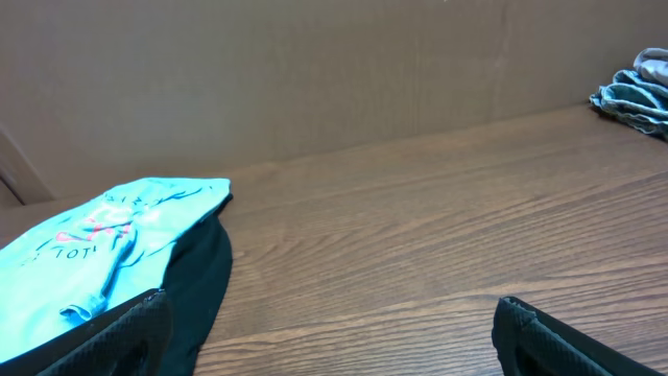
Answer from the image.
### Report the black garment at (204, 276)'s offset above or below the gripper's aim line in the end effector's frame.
172mm down

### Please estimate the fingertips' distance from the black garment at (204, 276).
roughly 308mm

